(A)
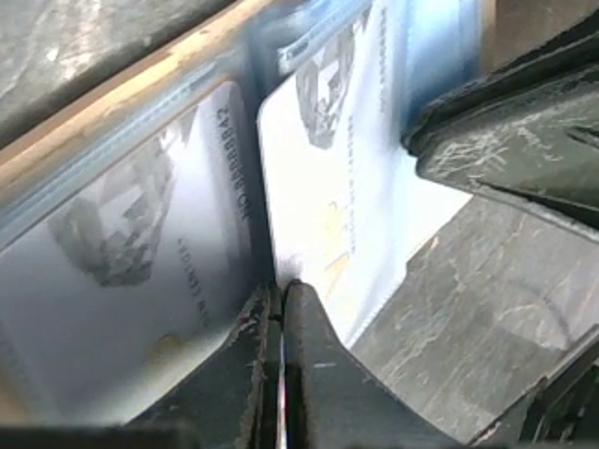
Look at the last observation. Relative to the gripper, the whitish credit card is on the left.
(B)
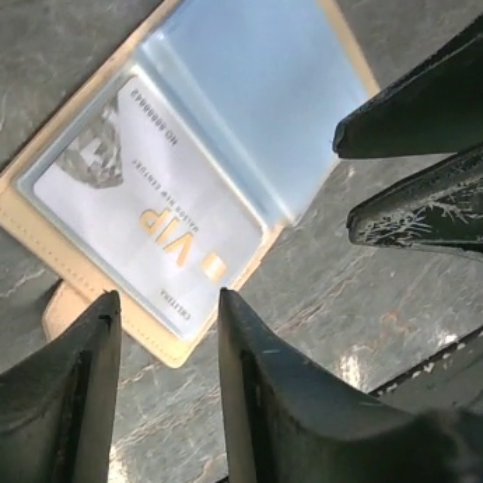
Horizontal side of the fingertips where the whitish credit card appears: left
